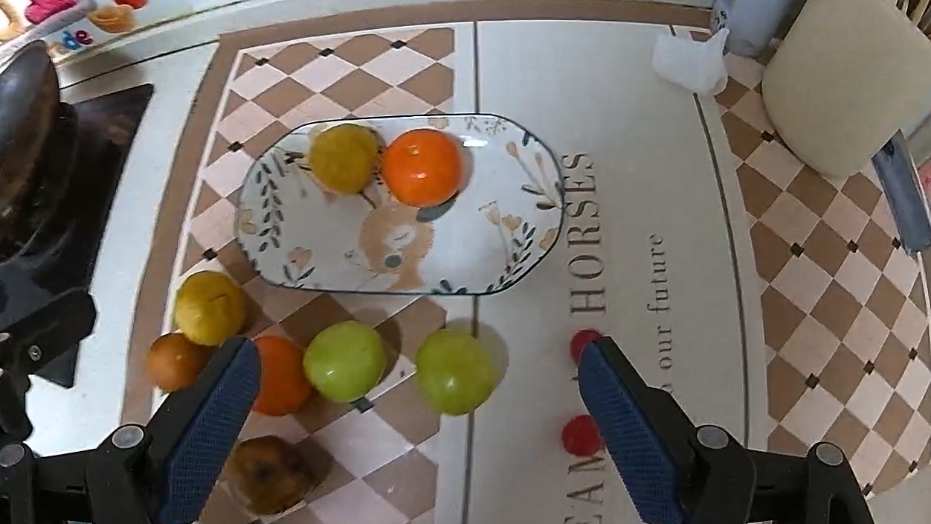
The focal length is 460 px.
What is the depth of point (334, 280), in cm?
35.9
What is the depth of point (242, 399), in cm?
10.1
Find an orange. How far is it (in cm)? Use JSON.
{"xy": [423, 166], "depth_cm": 34.5}
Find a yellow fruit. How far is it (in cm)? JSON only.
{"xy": [345, 157], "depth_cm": 36.2}
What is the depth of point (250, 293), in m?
0.387
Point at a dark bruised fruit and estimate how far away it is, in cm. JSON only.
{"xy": [271, 473], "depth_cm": 26.9}
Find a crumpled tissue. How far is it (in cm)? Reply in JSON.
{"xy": [689, 62], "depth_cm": 39.3}
